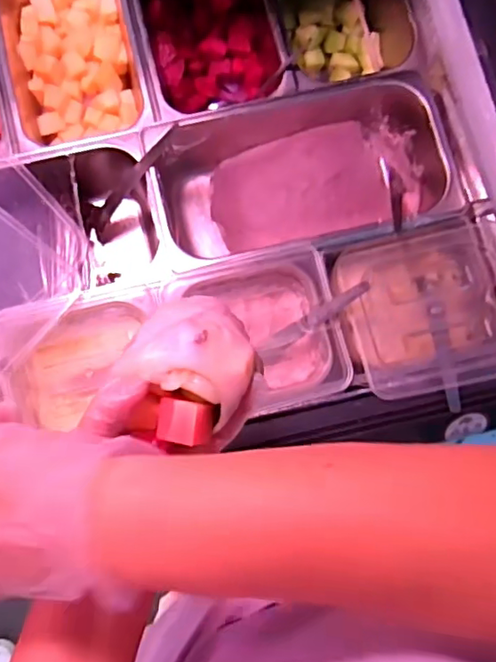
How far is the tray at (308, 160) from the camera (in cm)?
66.8
